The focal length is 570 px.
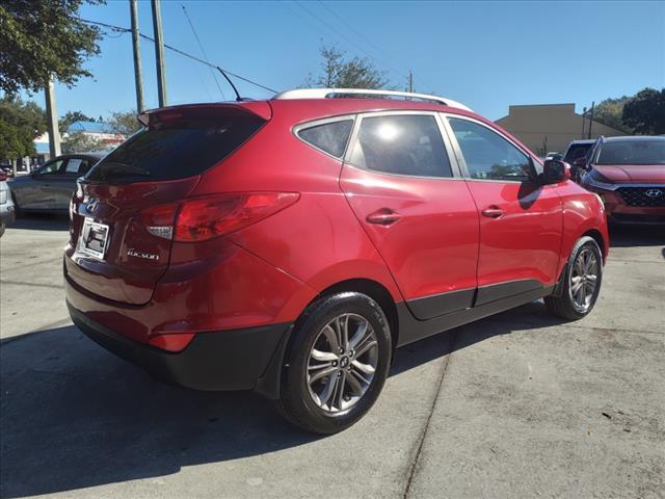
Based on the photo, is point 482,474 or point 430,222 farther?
point 430,222

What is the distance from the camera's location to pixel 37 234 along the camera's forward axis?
10297mm

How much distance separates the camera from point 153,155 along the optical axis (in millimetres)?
2986

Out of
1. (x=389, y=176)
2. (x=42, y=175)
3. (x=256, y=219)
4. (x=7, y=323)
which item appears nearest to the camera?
(x=256, y=219)

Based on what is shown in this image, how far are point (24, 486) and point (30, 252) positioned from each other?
6.63 metres

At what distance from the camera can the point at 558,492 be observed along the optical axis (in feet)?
8.23

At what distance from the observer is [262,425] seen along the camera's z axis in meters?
3.18

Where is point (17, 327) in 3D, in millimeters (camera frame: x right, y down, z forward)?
(-2727, 678, 4887)

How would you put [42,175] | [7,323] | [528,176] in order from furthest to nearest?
[42,175]
[7,323]
[528,176]

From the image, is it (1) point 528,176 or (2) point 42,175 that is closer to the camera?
(1) point 528,176

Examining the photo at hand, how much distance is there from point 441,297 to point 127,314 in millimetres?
1809

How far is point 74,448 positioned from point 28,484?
32 cm

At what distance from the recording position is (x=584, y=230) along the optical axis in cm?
471

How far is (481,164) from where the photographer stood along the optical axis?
3.87 m

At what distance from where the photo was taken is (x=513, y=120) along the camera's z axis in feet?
245

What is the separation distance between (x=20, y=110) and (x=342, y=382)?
7875 cm

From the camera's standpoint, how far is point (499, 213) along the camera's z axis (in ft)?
12.4

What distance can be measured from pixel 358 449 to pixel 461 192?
1.68 m

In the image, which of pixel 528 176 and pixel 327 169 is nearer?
pixel 327 169

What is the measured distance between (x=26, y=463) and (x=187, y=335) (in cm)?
122

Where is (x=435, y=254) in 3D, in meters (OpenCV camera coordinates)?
(0.61, 0.03, 3.35)

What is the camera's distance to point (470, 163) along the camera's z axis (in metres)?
3.75

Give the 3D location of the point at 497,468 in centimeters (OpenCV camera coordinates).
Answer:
(78, 104, 269)
